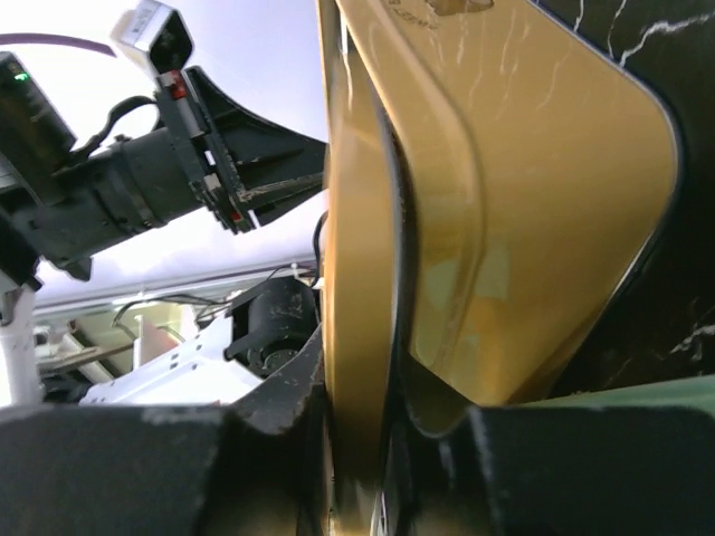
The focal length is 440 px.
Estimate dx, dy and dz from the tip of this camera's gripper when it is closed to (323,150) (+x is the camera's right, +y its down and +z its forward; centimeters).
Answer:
(-2.4, -10.1, 14.2)

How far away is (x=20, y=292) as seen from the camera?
305 millimetres

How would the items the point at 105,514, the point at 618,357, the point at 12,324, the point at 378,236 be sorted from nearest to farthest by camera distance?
the point at 105,514 < the point at 378,236 < the point at 618,357 < the point at 12,324

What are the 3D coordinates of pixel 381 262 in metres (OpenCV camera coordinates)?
(0.004, -0.002, 0.083)

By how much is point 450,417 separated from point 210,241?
0.705m

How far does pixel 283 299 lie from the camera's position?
1.266 ft

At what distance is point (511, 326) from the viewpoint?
0.382 ft

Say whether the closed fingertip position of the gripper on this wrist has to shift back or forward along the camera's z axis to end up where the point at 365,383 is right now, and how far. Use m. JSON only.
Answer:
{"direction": "back", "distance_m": 0.058}

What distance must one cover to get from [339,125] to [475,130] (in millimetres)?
30

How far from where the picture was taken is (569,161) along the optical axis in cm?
9.6

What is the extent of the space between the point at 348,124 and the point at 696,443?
83mm

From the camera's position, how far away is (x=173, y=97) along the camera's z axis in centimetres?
26.5

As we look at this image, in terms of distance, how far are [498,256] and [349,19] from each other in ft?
0.219

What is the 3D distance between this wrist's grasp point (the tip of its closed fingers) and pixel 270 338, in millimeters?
227

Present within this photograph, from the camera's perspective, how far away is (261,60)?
0.511 meters

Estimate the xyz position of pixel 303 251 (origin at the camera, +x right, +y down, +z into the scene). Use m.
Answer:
(-0.104, -0.037, 0.775)

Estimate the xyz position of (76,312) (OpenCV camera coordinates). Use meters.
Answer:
(-0.497, 0.068, 0.754)

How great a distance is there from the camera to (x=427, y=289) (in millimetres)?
108

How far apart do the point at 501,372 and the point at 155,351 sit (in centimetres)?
71.1

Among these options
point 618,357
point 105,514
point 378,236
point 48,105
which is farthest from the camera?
point 48,105

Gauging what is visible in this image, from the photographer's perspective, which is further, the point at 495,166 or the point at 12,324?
the point at 12,324

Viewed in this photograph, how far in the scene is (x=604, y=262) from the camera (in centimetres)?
10.5

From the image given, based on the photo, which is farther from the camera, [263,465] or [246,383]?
[246,383]

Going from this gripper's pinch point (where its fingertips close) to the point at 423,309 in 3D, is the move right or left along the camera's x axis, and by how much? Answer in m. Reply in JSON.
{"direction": "right", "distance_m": 0.017}

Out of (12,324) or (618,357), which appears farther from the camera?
(12,324)

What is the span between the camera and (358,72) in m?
0.102

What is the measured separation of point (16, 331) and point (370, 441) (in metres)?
0.344
